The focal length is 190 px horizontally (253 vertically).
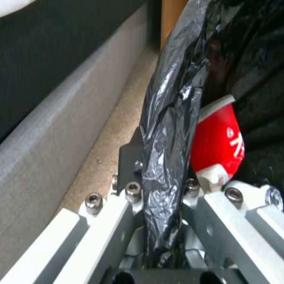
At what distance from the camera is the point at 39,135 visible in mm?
315

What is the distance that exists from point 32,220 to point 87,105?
21.6 cm

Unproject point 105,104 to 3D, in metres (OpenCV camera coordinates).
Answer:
(-0.102, -0.079, 0.526)

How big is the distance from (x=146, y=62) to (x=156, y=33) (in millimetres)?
155

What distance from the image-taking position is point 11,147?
289 millimetres

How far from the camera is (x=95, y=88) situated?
450 mm

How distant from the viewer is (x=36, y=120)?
32.1 centimetres

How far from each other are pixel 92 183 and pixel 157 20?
0.57 metres

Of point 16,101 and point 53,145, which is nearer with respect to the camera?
point 16,101

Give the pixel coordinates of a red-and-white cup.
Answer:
(218, 146)

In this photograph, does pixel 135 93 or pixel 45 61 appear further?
pixel 135 93

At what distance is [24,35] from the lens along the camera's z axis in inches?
10.49

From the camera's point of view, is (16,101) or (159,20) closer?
(16,101)

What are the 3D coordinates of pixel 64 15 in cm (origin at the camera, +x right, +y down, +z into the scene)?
(-13.4, -16.4, 31.7)

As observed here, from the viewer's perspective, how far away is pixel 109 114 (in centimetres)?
57.2

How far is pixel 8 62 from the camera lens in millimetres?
258

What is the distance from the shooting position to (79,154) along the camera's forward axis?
0.45 metres

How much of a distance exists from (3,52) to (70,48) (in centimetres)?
12.8
